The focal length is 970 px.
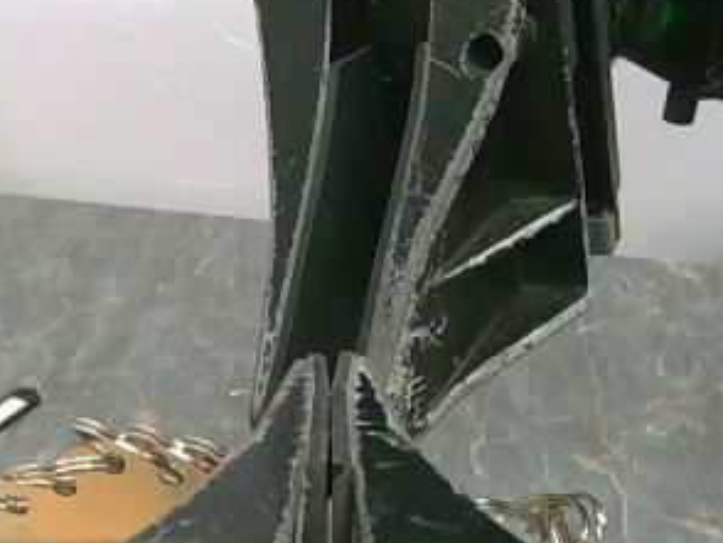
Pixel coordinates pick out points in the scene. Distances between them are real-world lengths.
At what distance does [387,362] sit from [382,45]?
0.271 feet

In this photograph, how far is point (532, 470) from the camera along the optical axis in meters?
0.527

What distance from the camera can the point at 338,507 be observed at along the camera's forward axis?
0.093 meters

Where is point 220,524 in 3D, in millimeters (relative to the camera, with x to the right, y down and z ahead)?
(-13, 23, 86)

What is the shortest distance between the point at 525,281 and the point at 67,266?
0.596m

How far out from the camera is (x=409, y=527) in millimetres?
86

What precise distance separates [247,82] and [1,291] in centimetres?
26.1

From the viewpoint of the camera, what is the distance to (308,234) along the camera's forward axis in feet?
0.638

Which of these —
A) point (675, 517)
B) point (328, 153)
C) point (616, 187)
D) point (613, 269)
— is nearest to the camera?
point (328, 153)

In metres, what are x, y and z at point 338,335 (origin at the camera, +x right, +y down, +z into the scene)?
(-0.005, 0.014, 0.206)

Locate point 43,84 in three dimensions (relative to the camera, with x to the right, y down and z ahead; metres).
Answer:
(-0.287, -0.168, 0.861)

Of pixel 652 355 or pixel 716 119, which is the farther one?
pixel 716 119

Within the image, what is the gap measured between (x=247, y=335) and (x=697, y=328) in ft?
0.987

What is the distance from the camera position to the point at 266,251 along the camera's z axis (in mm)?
762

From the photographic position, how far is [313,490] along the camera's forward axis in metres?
0.096

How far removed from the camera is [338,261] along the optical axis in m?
0.205

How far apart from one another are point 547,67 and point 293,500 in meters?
0.135

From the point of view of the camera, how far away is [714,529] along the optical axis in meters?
0.485

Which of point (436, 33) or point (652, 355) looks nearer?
point (436, 33)

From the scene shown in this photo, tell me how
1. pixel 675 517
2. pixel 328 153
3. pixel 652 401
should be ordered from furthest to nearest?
pixel 652 401, pixel 675 517, pixel 328 153

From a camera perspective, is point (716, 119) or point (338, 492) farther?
point (716, 119)

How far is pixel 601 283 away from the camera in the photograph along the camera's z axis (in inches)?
27.58

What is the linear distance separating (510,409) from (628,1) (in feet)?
1.079
